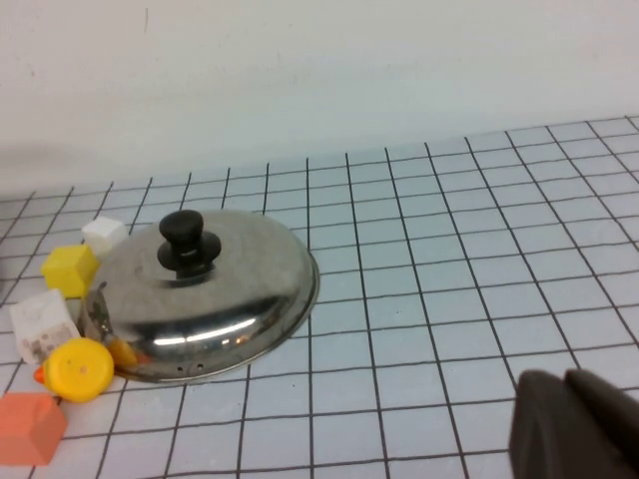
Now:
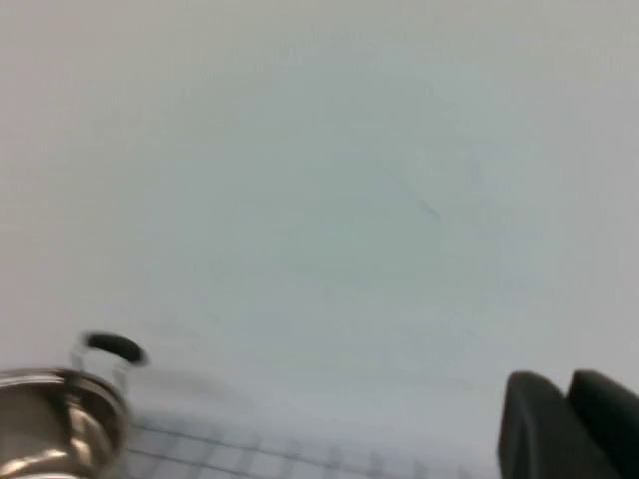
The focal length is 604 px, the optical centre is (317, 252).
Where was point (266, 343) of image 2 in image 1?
[96, 89]
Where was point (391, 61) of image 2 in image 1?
out of view
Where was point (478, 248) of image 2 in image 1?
out of view
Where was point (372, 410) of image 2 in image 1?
[220, 132]
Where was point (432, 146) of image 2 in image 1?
out of view
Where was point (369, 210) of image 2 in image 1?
out of view
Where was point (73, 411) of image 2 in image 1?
out of view
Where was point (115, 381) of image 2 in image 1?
out of view
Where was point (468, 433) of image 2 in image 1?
[309, 129]
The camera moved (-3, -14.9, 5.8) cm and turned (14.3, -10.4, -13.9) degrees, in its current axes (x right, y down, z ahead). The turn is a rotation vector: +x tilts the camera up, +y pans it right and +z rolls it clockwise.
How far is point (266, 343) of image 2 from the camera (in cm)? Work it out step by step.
Same point in image 1: (96, 89)
Lens distortion: small
With the camera's turn undone = (96, 89) rotated by (-14.3, 10.4, 13.9) degrees = (243, 215)
Disparity in y = 215 - 343 = -128 px
Pixels from centre = 215 - 252 = -37 px
Depth = (focal length * move down - pixels from centre * move ahead) / disparity = (604 * (-14.9) - (-37) * 5.8) / (-128) = (-8999.6 - (-214.6)) / (-128) = -8785 / (-128) = 68.6 cm
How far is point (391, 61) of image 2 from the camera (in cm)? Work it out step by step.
Same point in image 1: out of view, so can't triangulate
Depth: about 54.1 cm
